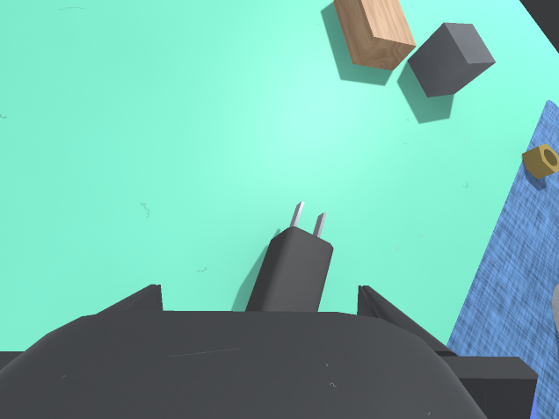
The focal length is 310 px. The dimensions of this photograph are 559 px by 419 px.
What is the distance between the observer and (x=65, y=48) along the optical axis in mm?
148

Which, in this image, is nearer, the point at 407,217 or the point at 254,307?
the point at 254,307

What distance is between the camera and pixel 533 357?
0.634ft

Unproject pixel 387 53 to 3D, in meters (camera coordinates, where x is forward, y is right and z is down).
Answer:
(0.222, 0.078, -0.113)

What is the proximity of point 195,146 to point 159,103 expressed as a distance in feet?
0.095

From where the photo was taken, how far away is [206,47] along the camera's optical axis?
181mm

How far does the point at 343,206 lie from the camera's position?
178 mm

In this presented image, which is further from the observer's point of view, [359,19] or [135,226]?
[359,19]

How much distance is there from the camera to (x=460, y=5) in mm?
326

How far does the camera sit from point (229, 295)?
5.42 inches

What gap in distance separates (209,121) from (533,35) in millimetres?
440

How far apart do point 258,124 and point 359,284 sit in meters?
0.105

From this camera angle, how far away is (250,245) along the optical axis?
0.149 meters

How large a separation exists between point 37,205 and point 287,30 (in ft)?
0.600

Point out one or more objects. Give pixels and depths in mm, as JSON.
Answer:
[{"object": "nut", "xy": [539, 162], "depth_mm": 255}, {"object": "block", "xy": [375, 32], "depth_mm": 207}, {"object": "charger", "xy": [293, 270], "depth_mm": 123}]

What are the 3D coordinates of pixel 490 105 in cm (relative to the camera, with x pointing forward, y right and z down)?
(28.0, 19.3, -9.4)

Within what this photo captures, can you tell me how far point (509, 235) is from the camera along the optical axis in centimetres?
22.6

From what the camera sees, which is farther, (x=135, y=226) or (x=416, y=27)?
(x=416, y=27)
